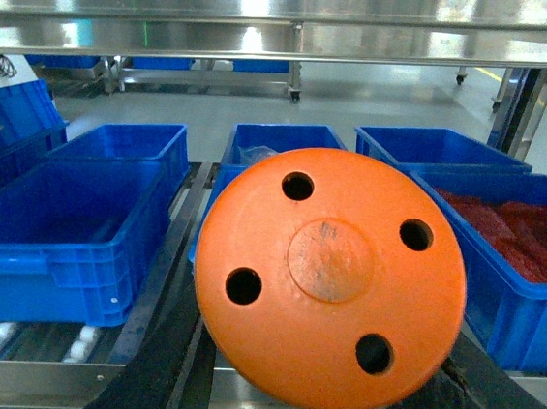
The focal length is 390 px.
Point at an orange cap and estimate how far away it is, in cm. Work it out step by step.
Position in the image: (331, 279)
Opposite edges: (196, 280), (464, 280)
Span in pixels = 464 - 196 = 268 px
Physical span ≈ 4.6 cm
Depth = focal length · physical span / span in pixels = 390 · 4.6 / 268 = 6.7 cm
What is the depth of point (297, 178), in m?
0.070
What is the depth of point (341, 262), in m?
0.065
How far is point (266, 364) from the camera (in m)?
0.065
